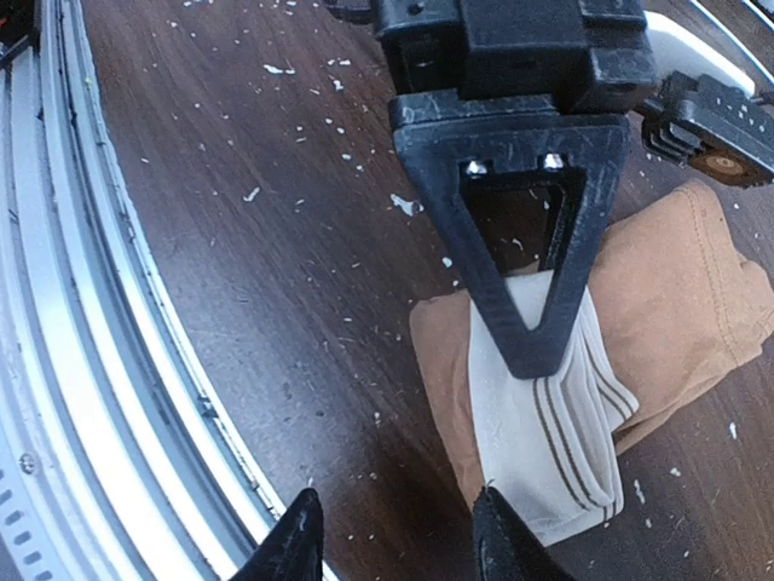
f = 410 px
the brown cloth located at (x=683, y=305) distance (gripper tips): 13 centimeters
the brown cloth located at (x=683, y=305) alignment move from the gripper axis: right 11 centimeters, up 3 centimeters
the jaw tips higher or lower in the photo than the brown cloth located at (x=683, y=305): lower
